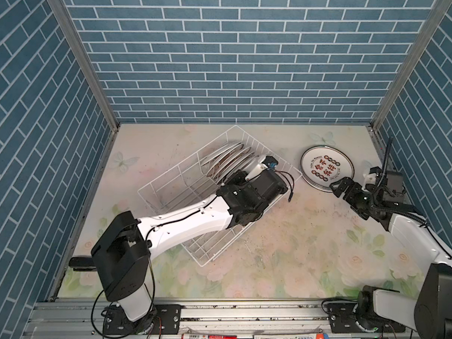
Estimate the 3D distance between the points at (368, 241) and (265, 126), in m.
0.606
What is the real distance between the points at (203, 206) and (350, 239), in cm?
61.1
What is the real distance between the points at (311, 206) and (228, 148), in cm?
36.3
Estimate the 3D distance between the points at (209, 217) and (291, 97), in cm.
77.4
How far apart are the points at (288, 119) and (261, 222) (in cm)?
52.7
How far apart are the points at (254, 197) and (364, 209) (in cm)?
35.5
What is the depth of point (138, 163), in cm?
109.6
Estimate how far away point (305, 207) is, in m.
0.977
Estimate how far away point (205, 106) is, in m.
1.200
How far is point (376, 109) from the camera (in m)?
1.219
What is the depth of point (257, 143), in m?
1.023
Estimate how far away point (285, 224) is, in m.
0.936
